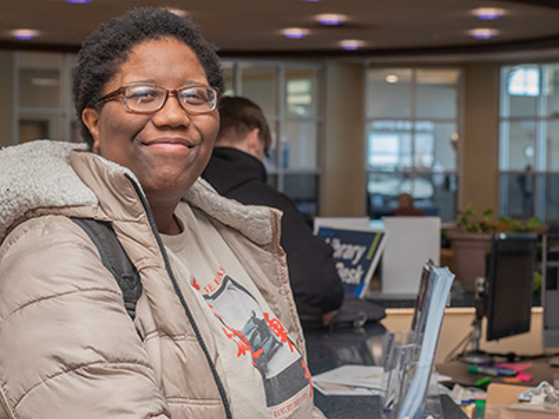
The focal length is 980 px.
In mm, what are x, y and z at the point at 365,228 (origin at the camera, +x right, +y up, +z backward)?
(383, -86, -4324)

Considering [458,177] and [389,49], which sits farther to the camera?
[458,177]

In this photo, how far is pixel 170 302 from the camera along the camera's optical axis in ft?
3.97

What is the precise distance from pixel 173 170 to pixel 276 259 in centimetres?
45

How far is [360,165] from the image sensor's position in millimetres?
15727

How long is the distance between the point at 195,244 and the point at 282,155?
1371cm

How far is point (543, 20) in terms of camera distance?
975 centimetres

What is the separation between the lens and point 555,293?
389 centimetres

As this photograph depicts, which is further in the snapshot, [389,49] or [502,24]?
[389,49]

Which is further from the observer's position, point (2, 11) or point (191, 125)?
point (2, 11)

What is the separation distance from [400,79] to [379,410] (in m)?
14.1

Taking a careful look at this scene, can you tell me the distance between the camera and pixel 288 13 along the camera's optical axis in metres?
9.30

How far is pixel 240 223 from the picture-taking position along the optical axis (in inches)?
67.9

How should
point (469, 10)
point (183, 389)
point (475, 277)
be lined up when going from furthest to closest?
point (469, 10) → point (475, 277) → point (183, 389)

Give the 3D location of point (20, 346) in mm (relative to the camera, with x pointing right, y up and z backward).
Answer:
(-282, -149, -1061)

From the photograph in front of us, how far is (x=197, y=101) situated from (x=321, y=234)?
300 centimetres

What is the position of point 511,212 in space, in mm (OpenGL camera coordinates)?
(3730, -45, -15695)

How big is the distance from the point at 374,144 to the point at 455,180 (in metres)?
1.45

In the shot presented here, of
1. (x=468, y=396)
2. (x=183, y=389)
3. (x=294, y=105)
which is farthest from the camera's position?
(x=294, y=105)

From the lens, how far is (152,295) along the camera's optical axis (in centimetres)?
120

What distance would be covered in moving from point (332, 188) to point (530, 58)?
12.2ft

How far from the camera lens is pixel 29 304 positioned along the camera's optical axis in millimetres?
1075

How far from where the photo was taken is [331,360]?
2.93 metres
